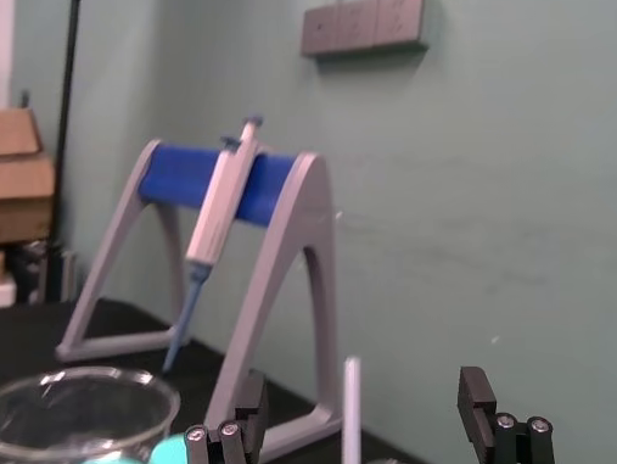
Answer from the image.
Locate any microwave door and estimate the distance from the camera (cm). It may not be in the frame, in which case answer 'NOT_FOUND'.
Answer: NOT_FOUND
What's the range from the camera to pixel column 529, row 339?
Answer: 63.5 cm
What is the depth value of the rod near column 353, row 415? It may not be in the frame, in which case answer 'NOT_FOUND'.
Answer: 20.9 cm
